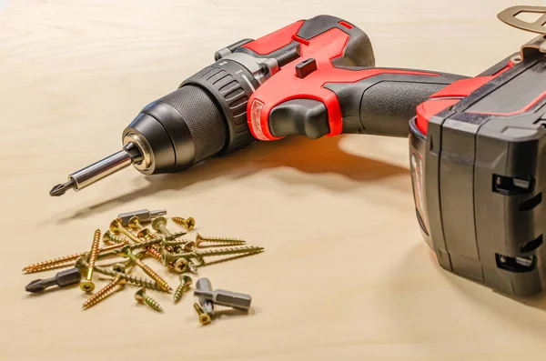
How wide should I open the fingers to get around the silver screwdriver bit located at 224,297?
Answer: The silver screwdriver bit located at 224,297: about 7 millimetres.
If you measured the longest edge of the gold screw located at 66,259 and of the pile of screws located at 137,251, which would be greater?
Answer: The pile of screws, I'd say.
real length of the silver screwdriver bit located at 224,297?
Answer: It's about 28 millimetres long.
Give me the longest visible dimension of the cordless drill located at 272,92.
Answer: About 251 millimetres, I think.
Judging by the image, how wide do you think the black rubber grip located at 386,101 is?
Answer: It measures about 36 millimetres.
